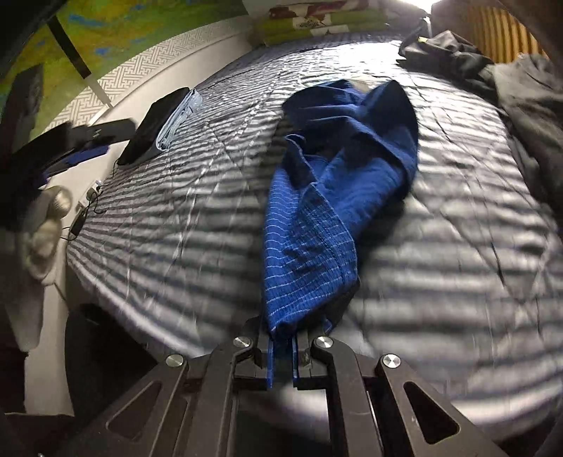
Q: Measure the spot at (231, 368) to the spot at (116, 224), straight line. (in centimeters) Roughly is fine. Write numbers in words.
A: Forty-three centimetres.
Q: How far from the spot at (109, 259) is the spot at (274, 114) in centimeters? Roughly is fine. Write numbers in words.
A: Thirty-seven centimetres.
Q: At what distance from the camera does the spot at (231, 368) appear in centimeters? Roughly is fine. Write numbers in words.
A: Six centimetres.
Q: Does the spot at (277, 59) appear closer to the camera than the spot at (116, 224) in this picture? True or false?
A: False.
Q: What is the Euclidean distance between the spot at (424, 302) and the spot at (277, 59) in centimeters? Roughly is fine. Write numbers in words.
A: Eighty-five centimetres.
